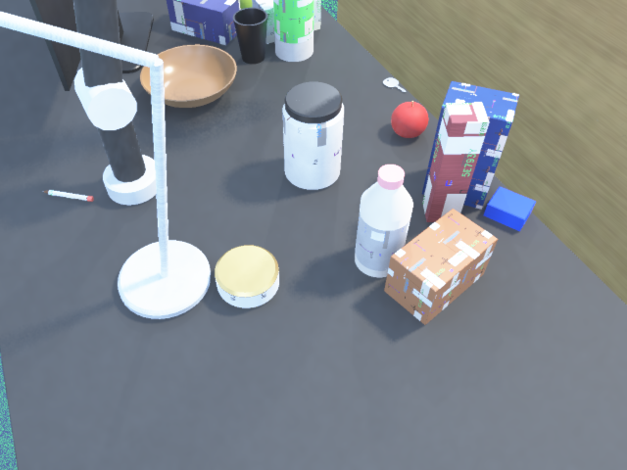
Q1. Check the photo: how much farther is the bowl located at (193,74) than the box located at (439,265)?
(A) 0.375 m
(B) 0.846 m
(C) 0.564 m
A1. (A)

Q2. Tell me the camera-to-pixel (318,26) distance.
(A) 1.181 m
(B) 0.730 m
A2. (A)

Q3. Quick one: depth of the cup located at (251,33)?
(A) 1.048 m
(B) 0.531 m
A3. (A)

